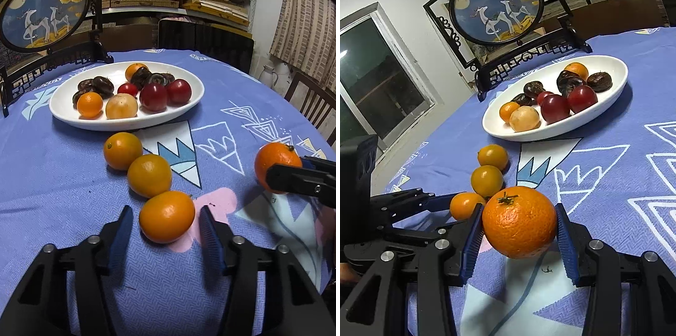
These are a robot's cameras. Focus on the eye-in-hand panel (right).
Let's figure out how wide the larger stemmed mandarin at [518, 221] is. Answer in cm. Around 4 centimetres across.
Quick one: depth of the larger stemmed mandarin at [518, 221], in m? Depth: 0.09 metres.
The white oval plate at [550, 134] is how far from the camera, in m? The white oval plate at [550, 134] sits about 0.22 metres away.
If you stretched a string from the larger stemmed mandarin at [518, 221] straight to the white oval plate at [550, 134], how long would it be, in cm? roughly 14 centimetres
